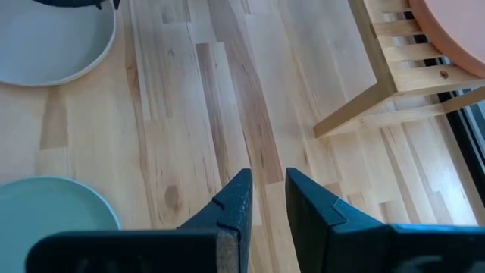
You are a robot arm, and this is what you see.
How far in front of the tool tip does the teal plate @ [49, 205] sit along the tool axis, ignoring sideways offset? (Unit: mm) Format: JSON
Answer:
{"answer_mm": 145}
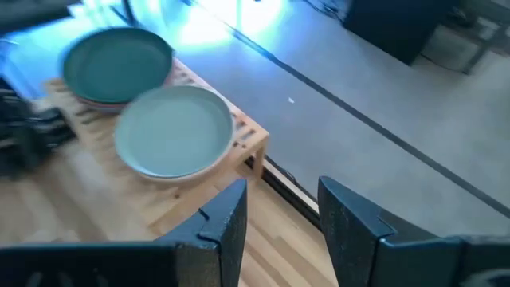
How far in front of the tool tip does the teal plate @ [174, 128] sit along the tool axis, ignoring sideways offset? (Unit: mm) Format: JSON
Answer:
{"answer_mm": 328}
